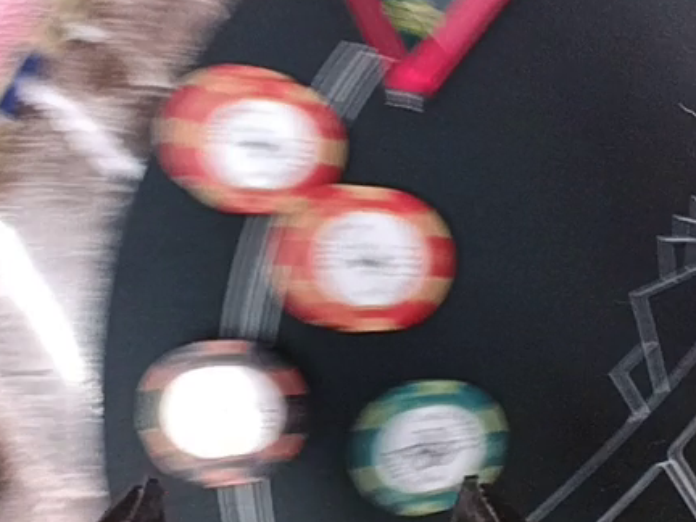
### Quick one: left or right to back the gripper off from the green chip at (x=426, y=435)?
(1) right
(2) left
2

### Relative position in the image: is the red chip at (x=247, y=137) right or left of the green chip at (x=426, y=435)?
(1) left
(2) right
1

### To drag the green chip at (x=426, y=435) across to the red chip at (x=247, y=137), does it go up or down in the image?
(1) down
(2) up
2

